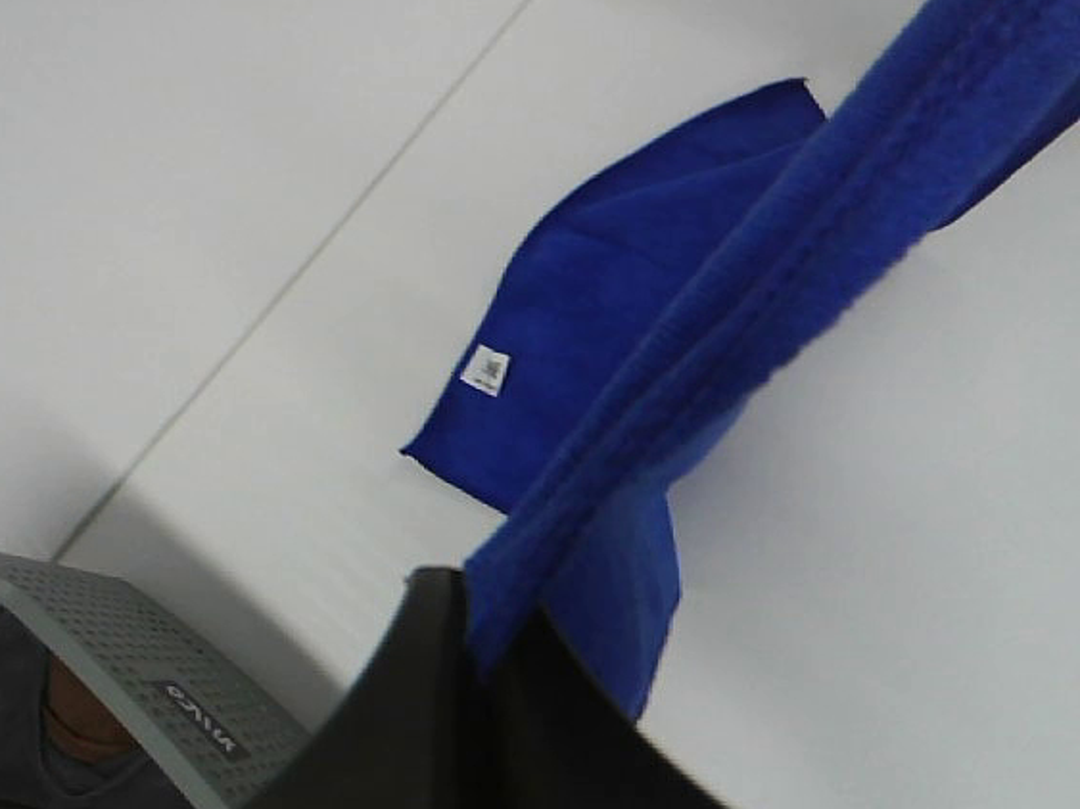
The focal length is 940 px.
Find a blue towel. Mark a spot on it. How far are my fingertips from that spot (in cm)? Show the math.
Where the fingertips would meet: at (461, 636), depth ≈ 12.1 cm
Blue towel: at (609, 257), depth ≈ 55.5 cm
Ahead = object depth − fingertip depth = 55.5 − 12.1 = 43.4 cm
Right of the fingertips ≈ 8.6 cm
Down from the fingertips ≈ -10.8 cm
Total distance = √(ahead² + right² + down²) = √(43.4² + 8.6² + (-10.8)²) = 45.5 cm
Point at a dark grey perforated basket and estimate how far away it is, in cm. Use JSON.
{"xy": [221, 737], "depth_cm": 43.1}
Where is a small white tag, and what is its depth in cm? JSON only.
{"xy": [486, 370], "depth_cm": 56.4}
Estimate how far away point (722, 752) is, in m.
0.47
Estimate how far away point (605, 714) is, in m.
0.08
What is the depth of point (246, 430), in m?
0.61
